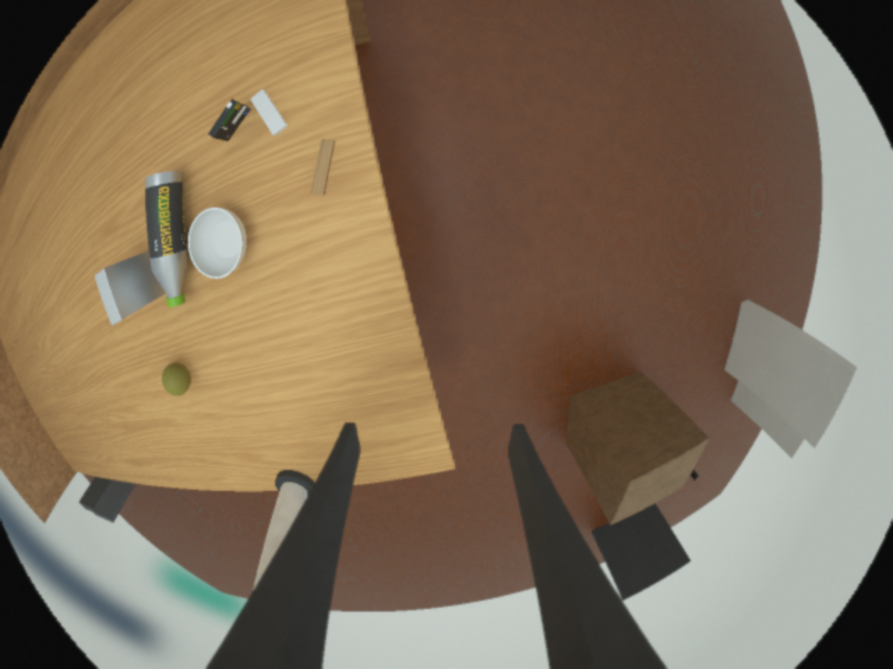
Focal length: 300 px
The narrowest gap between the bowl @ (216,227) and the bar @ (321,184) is 9.5 cm.
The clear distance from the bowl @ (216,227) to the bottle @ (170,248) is 2.0 cm.
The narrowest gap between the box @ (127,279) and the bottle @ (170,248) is 2.3 cm.
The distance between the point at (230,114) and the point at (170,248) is 18.4 cm.
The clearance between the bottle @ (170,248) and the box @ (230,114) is 6.8 cm.
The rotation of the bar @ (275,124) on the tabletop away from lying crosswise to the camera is 60 deg.
